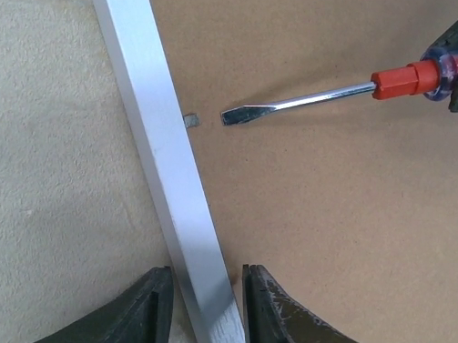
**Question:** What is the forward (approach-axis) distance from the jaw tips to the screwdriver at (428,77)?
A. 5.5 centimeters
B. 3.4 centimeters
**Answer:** A.

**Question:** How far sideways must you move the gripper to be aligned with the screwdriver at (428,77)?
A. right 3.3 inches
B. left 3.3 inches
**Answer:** A.

